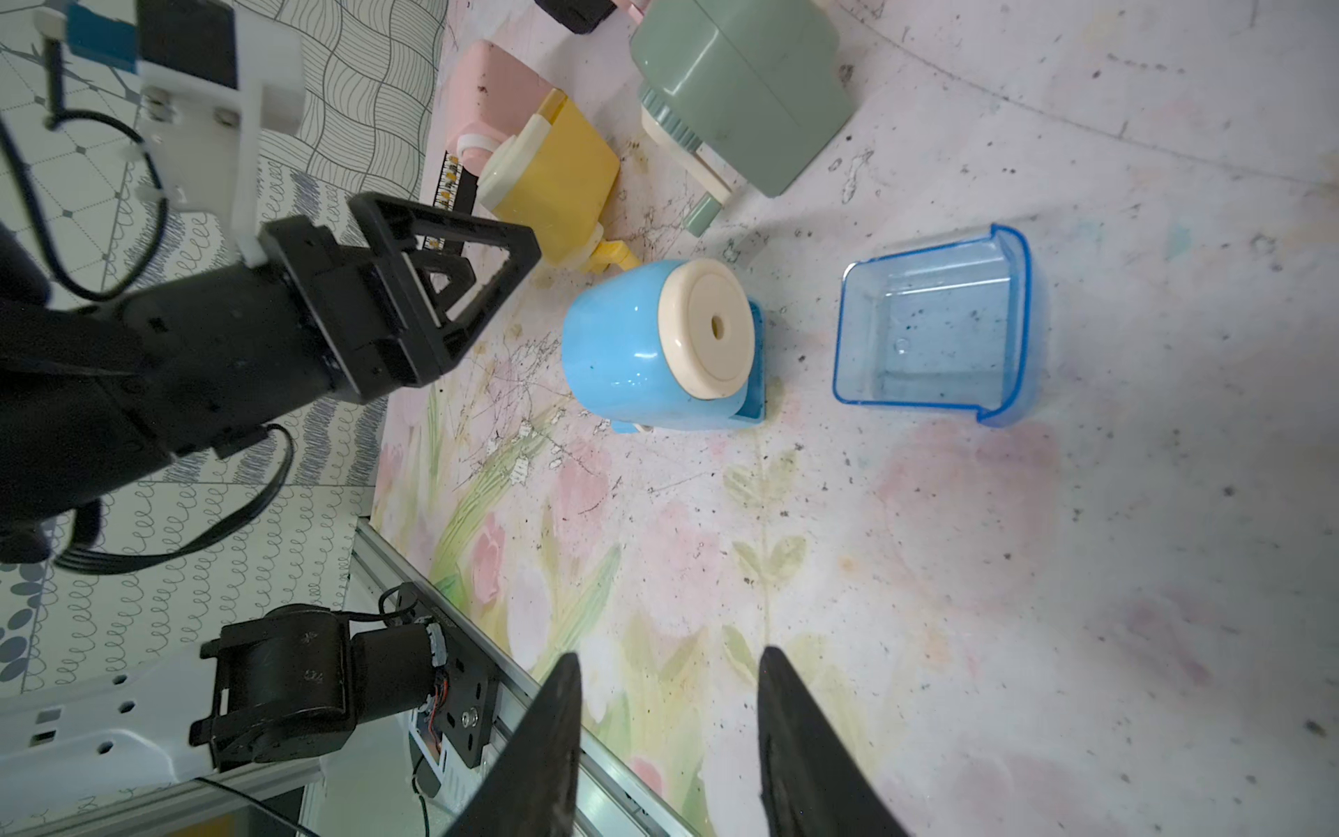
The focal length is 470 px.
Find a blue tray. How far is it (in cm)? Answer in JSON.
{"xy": [934, 333], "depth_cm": 17.8}
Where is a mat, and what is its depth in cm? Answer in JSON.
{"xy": [942, 579], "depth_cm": 16.6}
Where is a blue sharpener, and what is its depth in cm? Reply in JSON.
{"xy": [637, 347], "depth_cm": 16.9}
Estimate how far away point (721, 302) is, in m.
0.18
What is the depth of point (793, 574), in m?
0.20
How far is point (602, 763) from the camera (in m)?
0.27
